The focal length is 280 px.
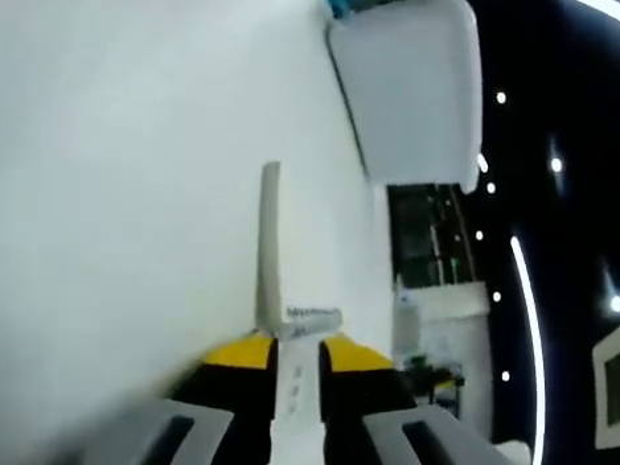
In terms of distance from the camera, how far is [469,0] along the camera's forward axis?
273.9 centimetres

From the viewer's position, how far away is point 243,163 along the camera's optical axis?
12.4 centimetres

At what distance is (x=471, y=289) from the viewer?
4620mm

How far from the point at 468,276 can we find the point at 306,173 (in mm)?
5455

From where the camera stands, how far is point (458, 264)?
4831 mm

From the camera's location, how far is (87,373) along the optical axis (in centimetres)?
4.4

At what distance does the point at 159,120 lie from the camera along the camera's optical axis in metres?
0.075

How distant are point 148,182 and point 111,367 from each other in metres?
0.053

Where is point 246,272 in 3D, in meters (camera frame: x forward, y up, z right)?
(0.118, -0.018, -0.027)

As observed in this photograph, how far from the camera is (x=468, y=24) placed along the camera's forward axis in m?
0.274

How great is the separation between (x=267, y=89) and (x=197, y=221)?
107mm

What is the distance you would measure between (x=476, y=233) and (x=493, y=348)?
2227 mm

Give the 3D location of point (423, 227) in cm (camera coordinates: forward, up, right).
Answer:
(530.8, 6.5, 227.7)

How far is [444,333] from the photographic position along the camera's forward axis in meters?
4.592

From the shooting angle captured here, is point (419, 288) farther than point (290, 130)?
Yes

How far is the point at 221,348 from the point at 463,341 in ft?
18.218

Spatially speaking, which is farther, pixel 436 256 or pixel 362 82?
pixel 436 256

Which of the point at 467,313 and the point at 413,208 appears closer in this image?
the point at 467,313

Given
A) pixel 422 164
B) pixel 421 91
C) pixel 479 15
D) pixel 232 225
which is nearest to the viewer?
pixel 232 225

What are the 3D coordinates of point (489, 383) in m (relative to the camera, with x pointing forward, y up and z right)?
(3.764, -2.814, 3.239)

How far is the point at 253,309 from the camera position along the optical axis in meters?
0.120

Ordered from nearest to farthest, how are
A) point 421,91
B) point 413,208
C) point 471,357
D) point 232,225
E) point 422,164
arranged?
point 232,225 < point 421,91 < point 422,164 < point 471,357 < point 413,208

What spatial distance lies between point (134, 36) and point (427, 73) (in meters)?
0.434
